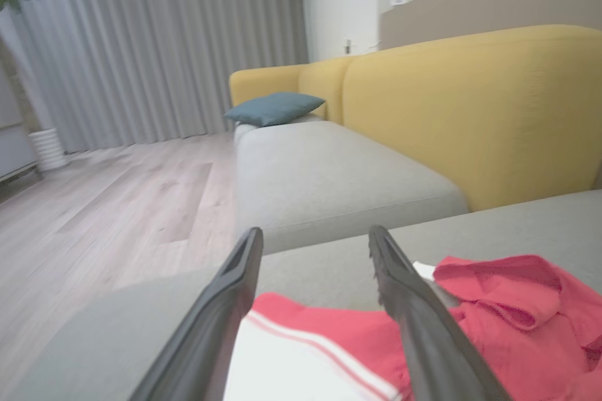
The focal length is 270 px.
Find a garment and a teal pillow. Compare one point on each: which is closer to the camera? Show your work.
Garment: pixel (516, 322), depth: about 21.9 cm
Teal pillow: pixel (275, 107), depth: about 158.2 cm
Depths: 21.9 < 158.2
Answer: garment
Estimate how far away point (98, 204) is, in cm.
164.9
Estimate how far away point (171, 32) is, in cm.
292.0
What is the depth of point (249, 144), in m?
1.179
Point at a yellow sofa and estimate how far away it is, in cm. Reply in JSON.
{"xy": [488, 109], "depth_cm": 60.7}
